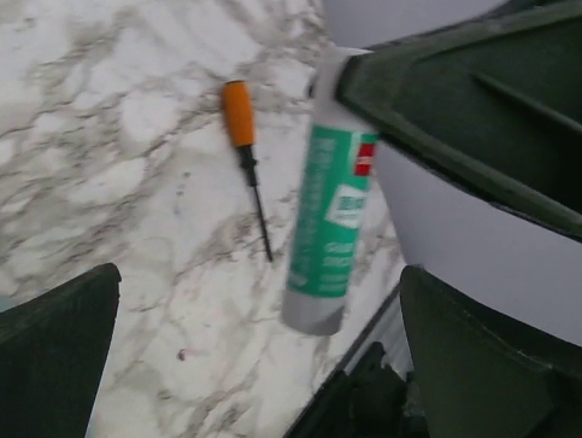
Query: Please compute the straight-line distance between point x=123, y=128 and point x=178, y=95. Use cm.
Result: 7.6
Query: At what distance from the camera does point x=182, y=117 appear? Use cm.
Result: 43.2
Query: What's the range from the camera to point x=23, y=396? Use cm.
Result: 9.2
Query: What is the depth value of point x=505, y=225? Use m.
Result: 0.702
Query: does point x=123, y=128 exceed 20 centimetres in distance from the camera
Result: Yep
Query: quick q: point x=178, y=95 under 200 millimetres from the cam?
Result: Nope
